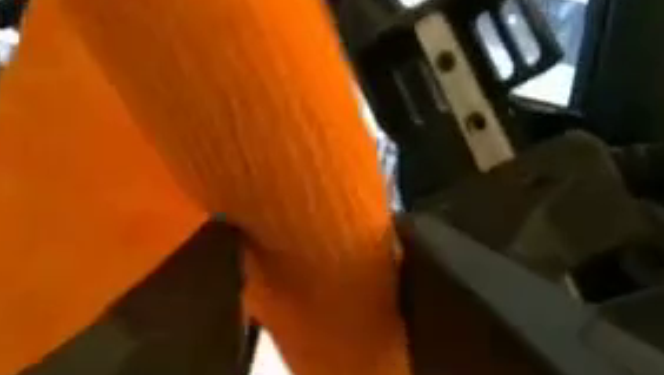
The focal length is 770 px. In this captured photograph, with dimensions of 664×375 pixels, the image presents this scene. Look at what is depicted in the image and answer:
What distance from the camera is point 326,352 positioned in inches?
4.39

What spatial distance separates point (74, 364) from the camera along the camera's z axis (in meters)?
0.063

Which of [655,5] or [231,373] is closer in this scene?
[231,373]

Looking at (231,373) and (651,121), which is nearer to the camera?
(231,373)

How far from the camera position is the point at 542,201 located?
0.189 m

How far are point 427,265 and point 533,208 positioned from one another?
0.339 feet

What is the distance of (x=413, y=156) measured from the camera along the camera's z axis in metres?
0.233

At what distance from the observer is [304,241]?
3.93 inches

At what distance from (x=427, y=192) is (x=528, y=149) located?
0.038m

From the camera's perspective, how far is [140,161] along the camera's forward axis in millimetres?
114

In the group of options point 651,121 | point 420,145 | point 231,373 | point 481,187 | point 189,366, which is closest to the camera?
point 189,366

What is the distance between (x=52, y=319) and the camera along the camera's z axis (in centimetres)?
12.5

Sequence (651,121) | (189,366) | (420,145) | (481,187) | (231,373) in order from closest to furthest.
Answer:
(189,366), (231,373), (481,187), (420,145), (651,121)

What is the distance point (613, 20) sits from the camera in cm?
28.0

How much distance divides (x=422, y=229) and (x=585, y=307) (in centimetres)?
2.6

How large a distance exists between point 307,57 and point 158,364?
0.147ft

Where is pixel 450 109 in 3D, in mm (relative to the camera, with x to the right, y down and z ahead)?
(34, -23, 226)

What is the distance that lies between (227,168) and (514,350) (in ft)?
0.138

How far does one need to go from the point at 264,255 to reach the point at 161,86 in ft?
0.087

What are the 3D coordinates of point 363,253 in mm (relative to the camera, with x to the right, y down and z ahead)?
(4, 9, 103)

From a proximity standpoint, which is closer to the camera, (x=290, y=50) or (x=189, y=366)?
(x=189, y=366)

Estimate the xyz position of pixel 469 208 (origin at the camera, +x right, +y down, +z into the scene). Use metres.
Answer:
(0.033, 0.005, 0.195)

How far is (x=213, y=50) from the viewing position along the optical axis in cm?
8.9
